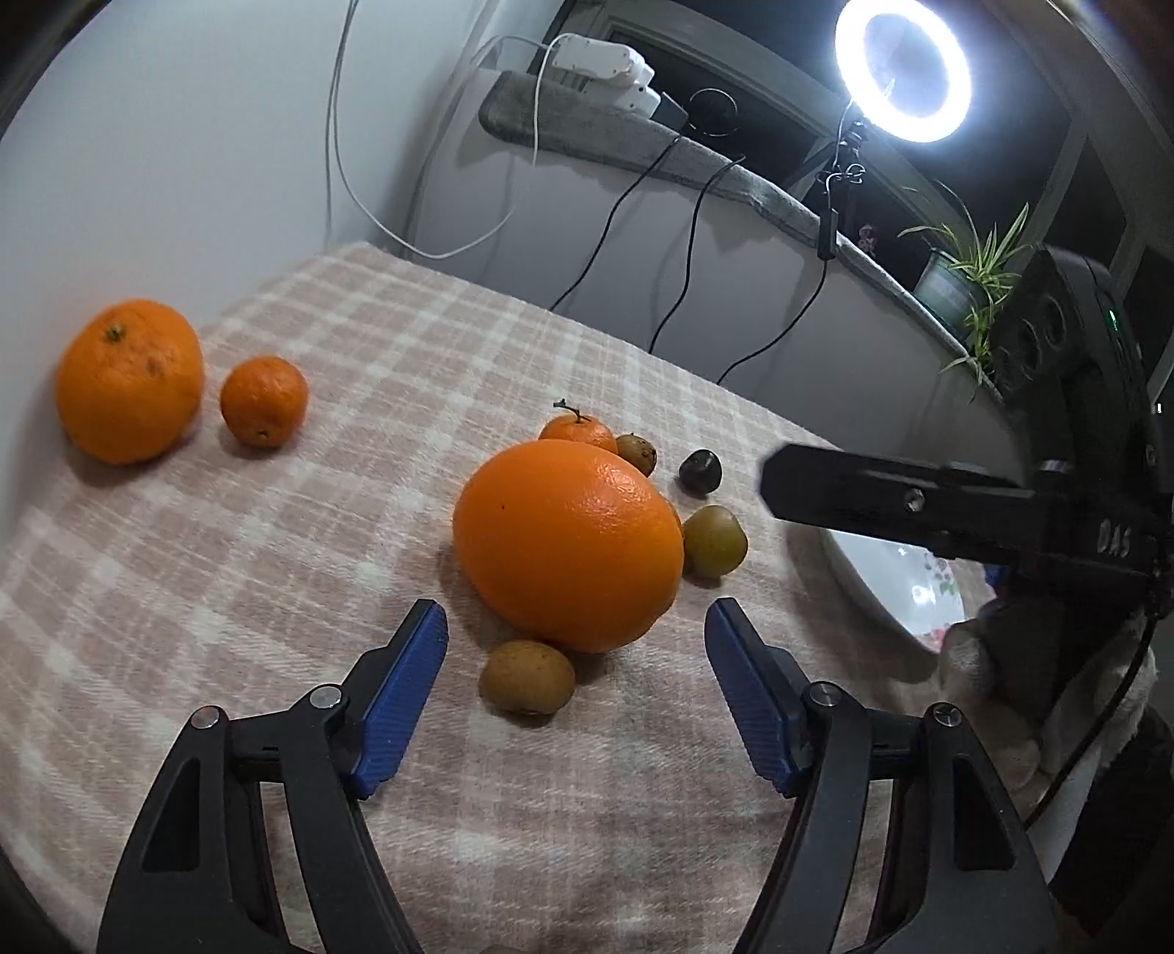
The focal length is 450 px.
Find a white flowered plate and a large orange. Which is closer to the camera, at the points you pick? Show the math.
White flowered plate: at (899, 584), depth ~ 27.4 cm
Large orange: at (564, 538), depth ~ 11.9 cm
Compare the depths: 11.9 < 27.4
Closer to the camera: large orange
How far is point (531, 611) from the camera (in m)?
0.125
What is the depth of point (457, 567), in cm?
15.7
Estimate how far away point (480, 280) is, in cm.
50.0
